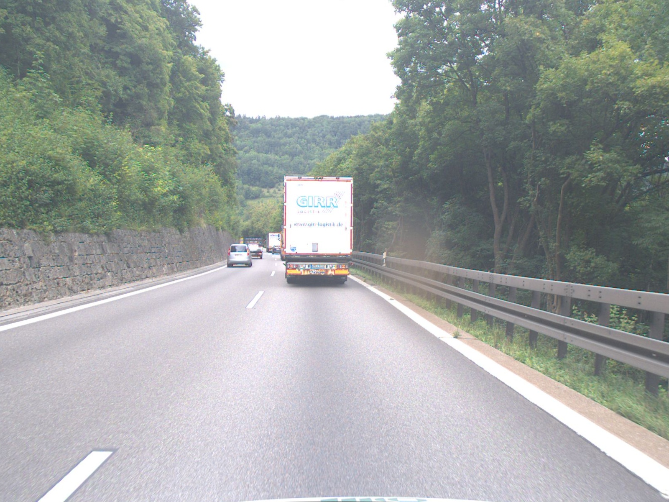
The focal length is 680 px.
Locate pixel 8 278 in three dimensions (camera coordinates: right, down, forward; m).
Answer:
(-7.21, 0.59, 14.98)

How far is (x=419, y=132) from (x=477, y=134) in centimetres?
568

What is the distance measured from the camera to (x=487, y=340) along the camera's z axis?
12145 mm

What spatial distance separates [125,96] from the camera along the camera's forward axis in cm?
5566

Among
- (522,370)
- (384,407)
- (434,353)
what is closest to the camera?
(384,407)

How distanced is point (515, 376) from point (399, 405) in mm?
2428

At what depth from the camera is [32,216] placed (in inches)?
692

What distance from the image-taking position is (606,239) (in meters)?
22.7

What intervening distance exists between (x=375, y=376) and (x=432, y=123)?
25279mm

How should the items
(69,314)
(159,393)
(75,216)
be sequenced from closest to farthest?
(159,393), (69,314), (75,216)

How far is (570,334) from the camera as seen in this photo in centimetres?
864

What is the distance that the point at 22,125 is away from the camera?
20946 mm

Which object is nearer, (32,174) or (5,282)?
(5,282)

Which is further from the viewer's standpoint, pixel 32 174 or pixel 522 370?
pixel 32 174

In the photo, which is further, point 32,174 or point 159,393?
point 32,174

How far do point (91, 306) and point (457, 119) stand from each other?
20.6m

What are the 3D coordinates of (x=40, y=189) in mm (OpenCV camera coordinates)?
(-7795, -1563, 17931)

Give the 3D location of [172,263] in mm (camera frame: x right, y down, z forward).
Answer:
(-8185, 613, 34168)

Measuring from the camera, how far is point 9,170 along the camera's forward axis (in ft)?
52.2

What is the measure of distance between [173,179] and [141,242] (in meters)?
10.1

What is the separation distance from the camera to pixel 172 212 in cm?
3675

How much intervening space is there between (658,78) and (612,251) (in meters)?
8.47

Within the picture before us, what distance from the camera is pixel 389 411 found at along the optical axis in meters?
6.39
